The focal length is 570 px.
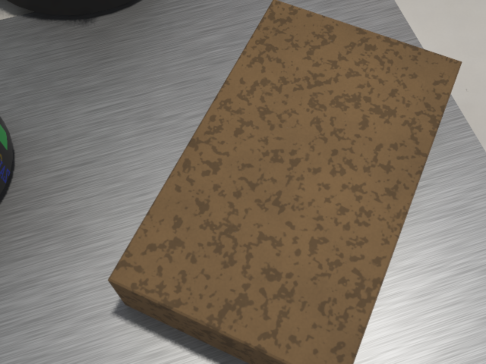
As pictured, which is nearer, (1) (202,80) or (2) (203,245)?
(2) (203,245)

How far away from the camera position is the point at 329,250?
22.1 centimetres

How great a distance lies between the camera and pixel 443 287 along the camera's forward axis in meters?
0.252

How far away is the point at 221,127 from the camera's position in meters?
0.248

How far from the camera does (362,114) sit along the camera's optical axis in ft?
0.822

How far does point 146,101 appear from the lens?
0.299 m

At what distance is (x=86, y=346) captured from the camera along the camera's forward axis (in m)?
0.241

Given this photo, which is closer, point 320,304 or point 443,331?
point 320,304

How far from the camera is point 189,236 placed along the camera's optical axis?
0.224 meters

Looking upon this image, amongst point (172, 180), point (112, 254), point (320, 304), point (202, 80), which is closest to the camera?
point (320, 304)

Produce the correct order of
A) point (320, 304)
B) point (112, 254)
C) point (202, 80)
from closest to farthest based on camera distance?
point (320, 304), point (112, 254), point (202, 80)

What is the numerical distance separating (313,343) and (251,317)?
0.024 m

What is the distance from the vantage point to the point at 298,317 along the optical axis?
20.9cm

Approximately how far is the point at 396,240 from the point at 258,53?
0.354ft

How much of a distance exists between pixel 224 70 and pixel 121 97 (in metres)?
0.057

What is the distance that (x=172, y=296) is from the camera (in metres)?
0.213

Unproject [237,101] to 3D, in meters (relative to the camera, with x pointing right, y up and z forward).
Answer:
(-0.003, 0.036, 0.254)

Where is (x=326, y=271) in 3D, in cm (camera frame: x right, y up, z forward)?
(3.2, -3.4, 21.8)

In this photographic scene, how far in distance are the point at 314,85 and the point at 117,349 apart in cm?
14.5

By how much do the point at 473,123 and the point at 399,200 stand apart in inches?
3.63

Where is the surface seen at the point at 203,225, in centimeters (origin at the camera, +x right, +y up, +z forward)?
(-1.6, -1.7, 22.7)

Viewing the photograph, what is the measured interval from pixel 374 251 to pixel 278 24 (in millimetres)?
121
